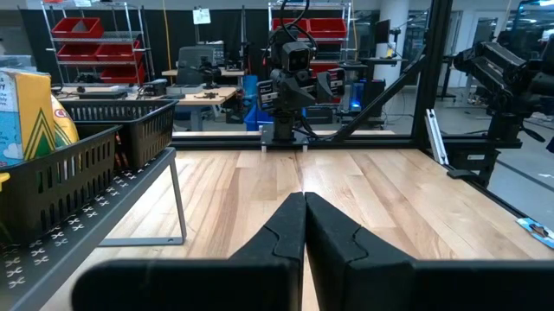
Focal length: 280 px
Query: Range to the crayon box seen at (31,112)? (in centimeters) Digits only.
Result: 18.5
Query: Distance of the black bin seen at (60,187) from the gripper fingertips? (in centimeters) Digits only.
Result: 16.7
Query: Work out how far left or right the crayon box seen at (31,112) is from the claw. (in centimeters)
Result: left by 17.5
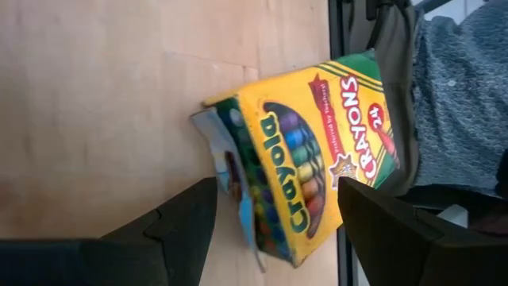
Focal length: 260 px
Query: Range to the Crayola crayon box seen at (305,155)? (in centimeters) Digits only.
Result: 10.6
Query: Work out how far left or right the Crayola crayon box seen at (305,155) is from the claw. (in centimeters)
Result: right by 1.0
